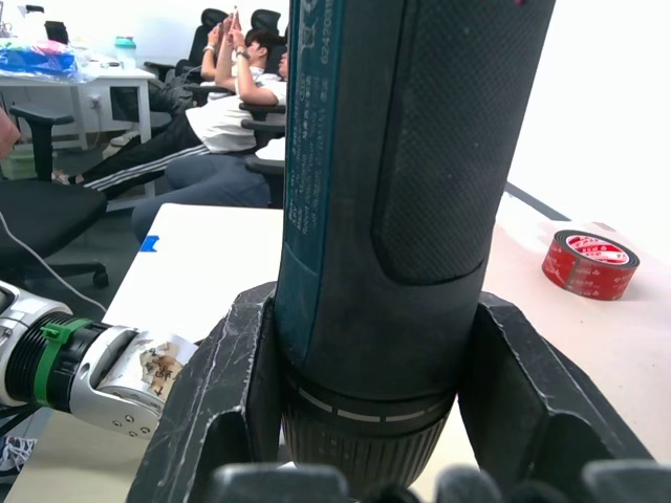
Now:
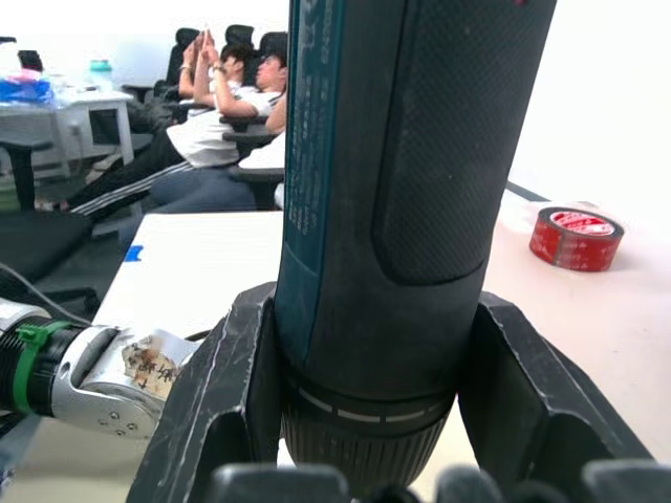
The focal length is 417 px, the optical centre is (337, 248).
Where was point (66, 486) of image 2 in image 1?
[76, 478]
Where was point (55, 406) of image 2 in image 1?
[72, 403]
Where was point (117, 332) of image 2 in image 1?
[136, 334]
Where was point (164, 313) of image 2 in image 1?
[176, 309]
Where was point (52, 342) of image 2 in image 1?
[74, 341]
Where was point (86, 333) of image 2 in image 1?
[106, 335]
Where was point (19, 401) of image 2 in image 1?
[38, 396]
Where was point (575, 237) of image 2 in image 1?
[589, 263]
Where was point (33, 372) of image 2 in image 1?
[53, 369]
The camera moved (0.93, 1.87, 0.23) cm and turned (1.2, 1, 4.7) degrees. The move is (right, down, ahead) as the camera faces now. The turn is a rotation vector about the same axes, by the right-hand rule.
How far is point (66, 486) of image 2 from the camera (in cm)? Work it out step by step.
Match in image 1: (76, 478)
Lens distortion: small
Without the rotation = (76, 478) rotated by (-1.2, -1, -4.7) degrees = (83, 514)
Disparity in y = 514 - 486 = 28 px
Pixels from centre = 514 - 248 = 266 px
Depth = (focal length × move down - pixels from centre × move ahead) / disparity = (417 × 1.87 - 266 × 0.23) / 28 = (779.79 - 61.18) / 28 = 718.61 / 28 = 25.7 cm
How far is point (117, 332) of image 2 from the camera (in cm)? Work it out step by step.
Match in image 1: (136, 334)
Lens distortion: small
Without the rotation = (136, 334) rotated by (-1.2, -1, -4.7) degrees = (134, 361)
Disparity in y = 361 - 332 = 29 px
Pixels from centre = 361 - 248 = 113 px
Depth = (focal length × move down - pixels from centre × move ahead) / disparity = (417 × 1.87 - 113 × 0.23) / 29 = (779.79 - 25.99) / 29 = 753.8 / 29 = 26.0 cm
